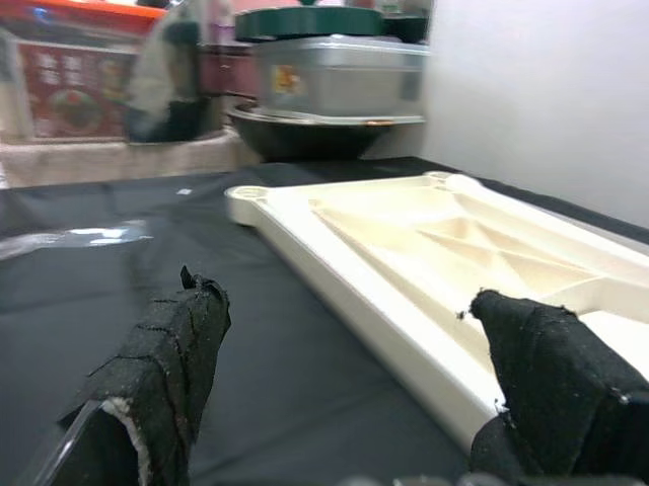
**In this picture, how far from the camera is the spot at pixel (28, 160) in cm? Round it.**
About 81 cm

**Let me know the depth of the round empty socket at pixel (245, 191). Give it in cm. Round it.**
About 52 cm

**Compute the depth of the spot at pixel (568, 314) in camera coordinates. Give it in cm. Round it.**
About 8 cm

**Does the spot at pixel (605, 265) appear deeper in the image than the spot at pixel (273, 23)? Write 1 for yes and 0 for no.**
0

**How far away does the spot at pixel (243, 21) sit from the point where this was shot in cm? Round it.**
About 79 cm

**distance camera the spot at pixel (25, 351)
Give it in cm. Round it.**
About 27 cm

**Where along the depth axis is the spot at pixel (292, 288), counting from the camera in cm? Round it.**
About 37 cm

